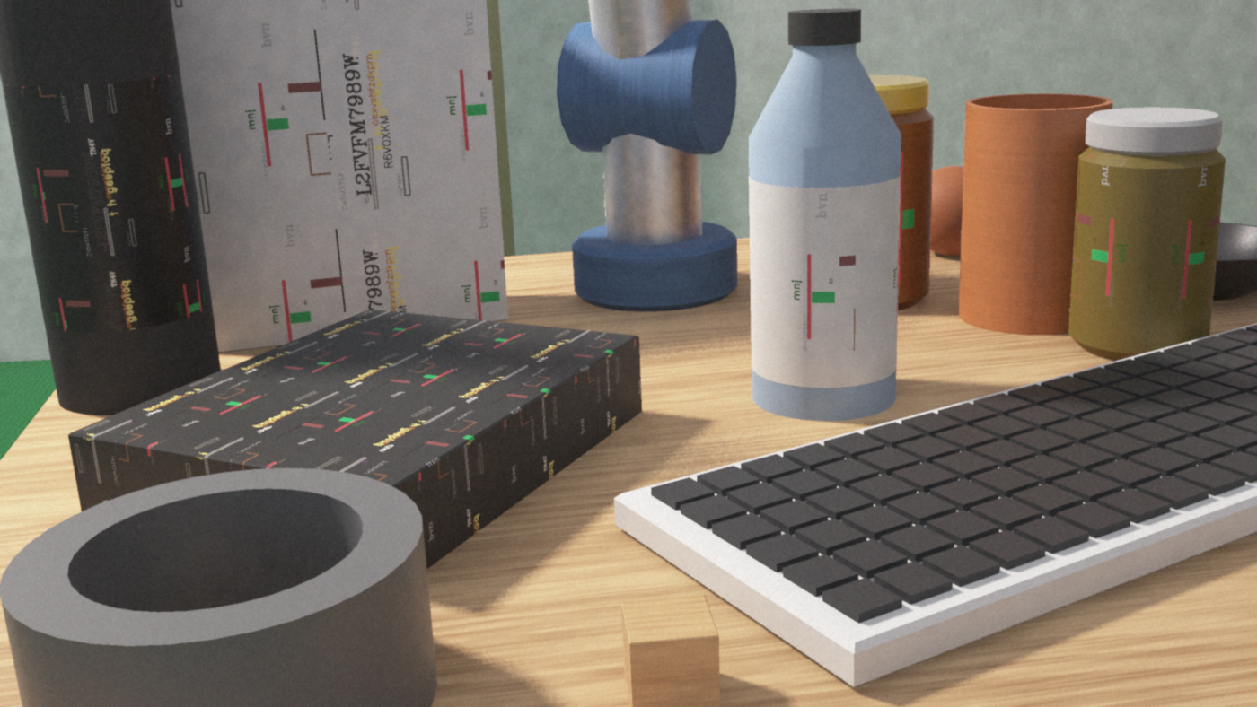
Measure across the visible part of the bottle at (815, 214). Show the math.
True span ≈ 6.2 cm
Endpoints: (750, 214), (899, 214)
Span in pixels = 899 - 750 = 149 px
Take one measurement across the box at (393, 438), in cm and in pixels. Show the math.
True span ≈ 17.6 cm
Endpoints: (120, 412), (579, 457)
Span in pixels = √((579 - 120)² + (457 - 412)²) = 461 px
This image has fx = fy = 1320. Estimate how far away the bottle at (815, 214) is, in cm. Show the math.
Distance from the camera = focal length × true span / span in pixels = 1320 × 6.2 / 149 = 54.9 cm
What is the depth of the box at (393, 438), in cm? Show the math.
Distance from the camera = focal length × true span / span in pixels = 1320 × 17.6 / 461 = 50.4 cm
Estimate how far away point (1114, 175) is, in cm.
60.1
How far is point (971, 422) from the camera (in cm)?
51.0
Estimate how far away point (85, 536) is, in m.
0.363
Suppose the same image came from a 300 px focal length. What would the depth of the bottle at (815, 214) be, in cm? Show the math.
Distance from the camera = focal length × true span / span in pixels = 300 × 6.2 / 149 = 12.5 cm
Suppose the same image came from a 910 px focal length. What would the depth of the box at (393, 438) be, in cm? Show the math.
Distance from the camera = focal length × true span / span in pixels = 910 × 17.6 / 461 = 34.7 cm
